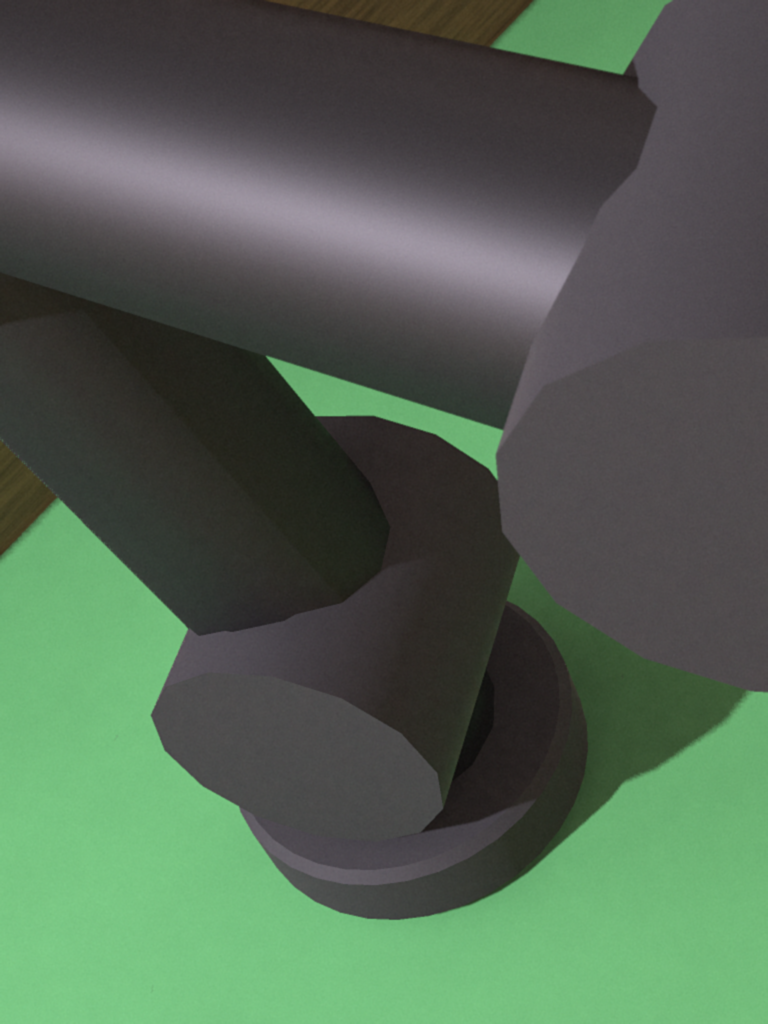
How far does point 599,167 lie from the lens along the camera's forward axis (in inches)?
13.68

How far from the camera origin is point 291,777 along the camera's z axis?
2.037 ft

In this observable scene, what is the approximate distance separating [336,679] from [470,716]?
0.076m

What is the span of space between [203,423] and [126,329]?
1.61 inches

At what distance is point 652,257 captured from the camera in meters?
0.317

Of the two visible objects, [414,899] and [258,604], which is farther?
[414,899]

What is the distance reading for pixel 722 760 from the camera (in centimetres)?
66.9

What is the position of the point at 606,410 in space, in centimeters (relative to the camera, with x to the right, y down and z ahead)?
(4.1, -1.9, 31.7)

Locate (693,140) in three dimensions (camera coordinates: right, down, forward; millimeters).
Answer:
(60, -72, 334)

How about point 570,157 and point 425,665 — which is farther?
point 425,665

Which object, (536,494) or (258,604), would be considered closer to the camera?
(536,494)

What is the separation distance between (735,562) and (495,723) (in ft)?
1.110

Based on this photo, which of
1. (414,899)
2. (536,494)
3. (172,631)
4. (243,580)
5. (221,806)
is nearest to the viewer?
(536,494)

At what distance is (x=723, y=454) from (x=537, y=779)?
34.9 cm

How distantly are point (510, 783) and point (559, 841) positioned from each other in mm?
37

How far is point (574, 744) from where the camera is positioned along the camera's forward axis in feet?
2.192

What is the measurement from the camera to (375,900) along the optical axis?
65.4 cm

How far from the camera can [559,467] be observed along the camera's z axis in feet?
1.094

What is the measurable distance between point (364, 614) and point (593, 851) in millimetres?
148

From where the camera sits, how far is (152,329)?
523mm

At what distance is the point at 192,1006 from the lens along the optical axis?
67.1 centimetres

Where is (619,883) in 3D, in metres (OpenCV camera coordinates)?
(0.088, 0.139, 0.648)

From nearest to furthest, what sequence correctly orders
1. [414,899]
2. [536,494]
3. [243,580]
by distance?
[536,494], [243,580], [414,899]
